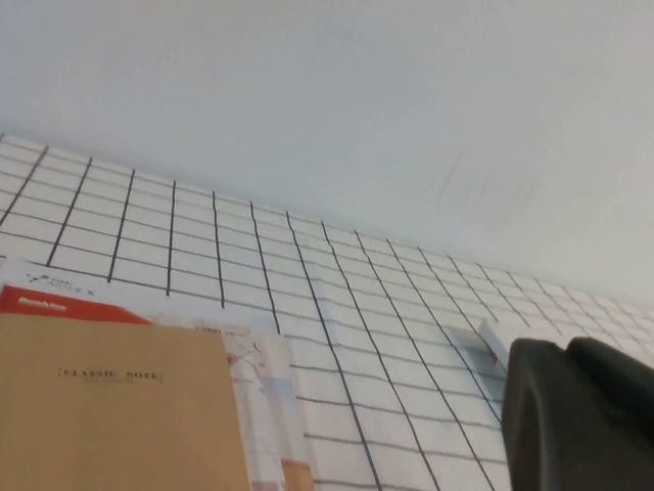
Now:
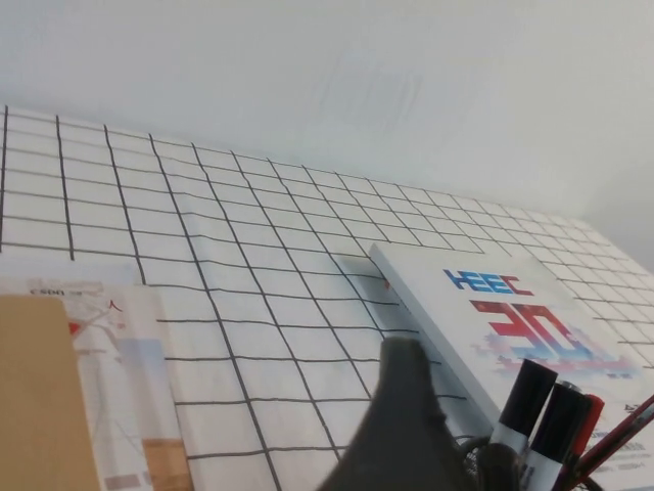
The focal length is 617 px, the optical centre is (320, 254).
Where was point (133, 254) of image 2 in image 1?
[270, 308]
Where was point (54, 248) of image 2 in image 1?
[208, 297]
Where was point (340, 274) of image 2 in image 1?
[450, 345]
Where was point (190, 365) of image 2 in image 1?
[315, 405]
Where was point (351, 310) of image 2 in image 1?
[458, 377]
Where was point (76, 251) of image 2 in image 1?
[225, 301]
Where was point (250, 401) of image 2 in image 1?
[366, 443]
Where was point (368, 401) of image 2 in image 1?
[473, 460]
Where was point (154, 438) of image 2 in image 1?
[287, 459]
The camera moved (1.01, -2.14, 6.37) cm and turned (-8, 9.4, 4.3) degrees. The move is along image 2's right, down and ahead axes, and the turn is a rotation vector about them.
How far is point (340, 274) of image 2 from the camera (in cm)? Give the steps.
Match in image 1: (450, 345)
Lens distortion: small
Corrected for the turn = (450, 345) rotated by (8, -9.4, -4.3) degrees = (349, 251)
Disparity in y = 251 - 274 = -23 px
Pixels from centre = 251 - 254 = -3 px
Depth = (focal length · move down - pixels from centre · move ahead) / disparity = (617 · (-2.14) - (-3) · 6.37) / (-23) = (-1320.38 - (-19.11)) / (-23) = -1301.27 / (-23) = 56.6 cm
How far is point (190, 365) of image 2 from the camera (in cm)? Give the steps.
Match in image 1: (315, 405)
Lens distortion: small
Corrected for the turn = (315, 405) rotated by (8, -9.4, -4.3) degrees = (222, 321)
Disparity in y = 321 - 365 = -44 px
Pixels from centre = 321 - 254 = 67 px
Depth = (focal length · move down - pixels from centre · move ahead) / disparity = (617 · (-2.14) - 67 · 6.37) / (-44) = (-1320.38 - 426.79) / (-44) = -1747.17 / (-44) = 39.7 cm
